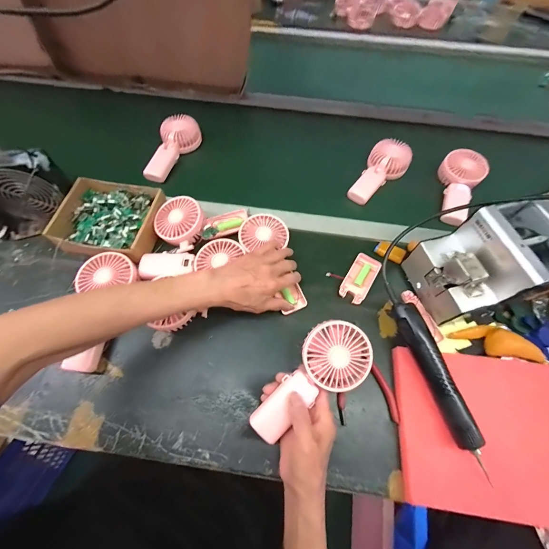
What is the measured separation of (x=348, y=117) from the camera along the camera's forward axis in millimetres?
730

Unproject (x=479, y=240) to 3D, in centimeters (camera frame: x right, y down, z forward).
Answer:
(30.0, -4.9, 39.0)

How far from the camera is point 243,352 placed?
46.1 centimetres

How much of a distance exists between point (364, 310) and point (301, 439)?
230 millimetres

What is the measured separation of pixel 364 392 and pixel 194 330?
0.931 ft

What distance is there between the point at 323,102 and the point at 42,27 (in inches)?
26.21

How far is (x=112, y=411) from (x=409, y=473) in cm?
41.6

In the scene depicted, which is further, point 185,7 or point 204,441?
point 185,7

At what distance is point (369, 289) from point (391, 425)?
0.21m

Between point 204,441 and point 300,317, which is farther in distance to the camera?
point 300,317

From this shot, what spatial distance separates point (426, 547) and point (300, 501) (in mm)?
343

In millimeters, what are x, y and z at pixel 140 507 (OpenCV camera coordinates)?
(-184, 321, 366)

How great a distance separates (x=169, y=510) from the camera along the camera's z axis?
374mm

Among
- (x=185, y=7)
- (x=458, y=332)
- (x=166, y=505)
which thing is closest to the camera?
(x=166, y=505)

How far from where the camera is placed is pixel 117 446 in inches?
14.13

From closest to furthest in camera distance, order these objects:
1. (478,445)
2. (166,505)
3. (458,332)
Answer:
(478,445) < (166,505) < (458,332)

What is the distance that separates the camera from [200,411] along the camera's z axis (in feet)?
1.26

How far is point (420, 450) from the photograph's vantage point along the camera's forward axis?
1.175ft

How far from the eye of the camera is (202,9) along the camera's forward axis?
2.029 ft

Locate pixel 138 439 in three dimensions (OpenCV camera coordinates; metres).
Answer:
(-0.187, 0.227, 0.365)

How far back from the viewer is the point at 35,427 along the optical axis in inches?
14.46

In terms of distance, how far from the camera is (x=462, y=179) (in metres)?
0.56

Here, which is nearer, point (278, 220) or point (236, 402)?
point (236, 402)
